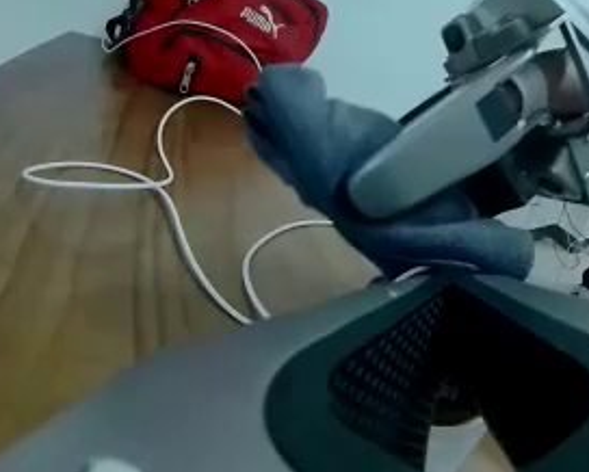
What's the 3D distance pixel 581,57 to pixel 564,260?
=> 2.376 m.
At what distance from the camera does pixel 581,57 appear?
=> 0.087 m.
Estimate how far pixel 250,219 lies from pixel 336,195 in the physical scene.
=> 0.208 m.
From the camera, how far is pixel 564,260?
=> 1.780 m.
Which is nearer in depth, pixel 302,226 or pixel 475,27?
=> Pixel 475,27.
